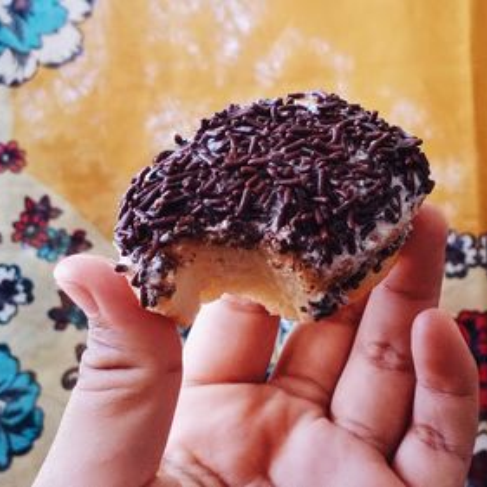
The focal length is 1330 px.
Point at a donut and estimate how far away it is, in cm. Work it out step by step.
Pixel: (271, 210)
Endpoints: (118, 252), (427, 165)
Span in the image = sqrt((427 - 118)^2 + (252 - 165)^2) = 321 px
Real span ≈ 8.0 cm
Depth = focal length * real span / span in the image = 1330 * 8.0 / 321 = 33.1 cm
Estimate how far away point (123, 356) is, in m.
0.32
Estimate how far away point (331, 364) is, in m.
0.40
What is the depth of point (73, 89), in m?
0.49
